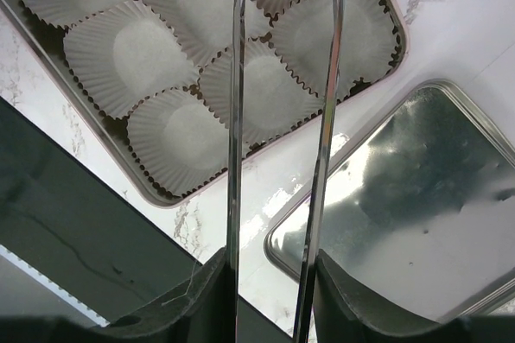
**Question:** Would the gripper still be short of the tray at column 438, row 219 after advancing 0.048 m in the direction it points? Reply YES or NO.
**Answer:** YES

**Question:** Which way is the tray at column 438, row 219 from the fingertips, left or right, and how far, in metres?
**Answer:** right 0.132 m

